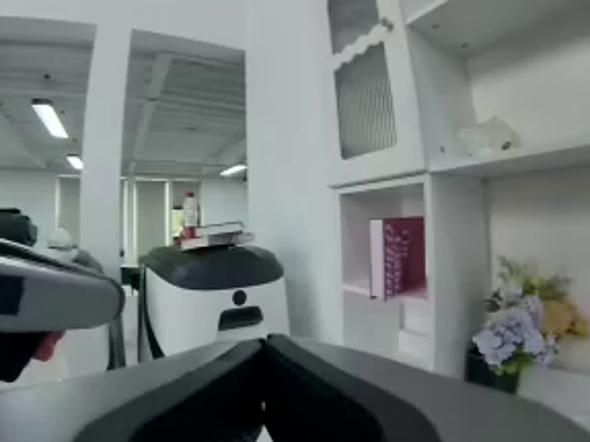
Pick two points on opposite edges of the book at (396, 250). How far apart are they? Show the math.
Real span ≈ 16.2 cm
Edges: (396, 218), (396, 297)
Apparent span = 297 − 218 = 79 px
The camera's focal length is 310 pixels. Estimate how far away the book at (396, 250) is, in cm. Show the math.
Distance from the camera = focal length × real span / apparent span = 310 × 16.2 / 79 = 63.6 cm
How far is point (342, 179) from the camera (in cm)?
75.1
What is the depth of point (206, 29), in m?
1.880
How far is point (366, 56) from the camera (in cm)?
67.8
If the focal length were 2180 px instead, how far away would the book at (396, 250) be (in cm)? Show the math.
Distance from the camera = focal length × real span / apparent span = 2180 × 16.2 / 79 = 447.0 cm
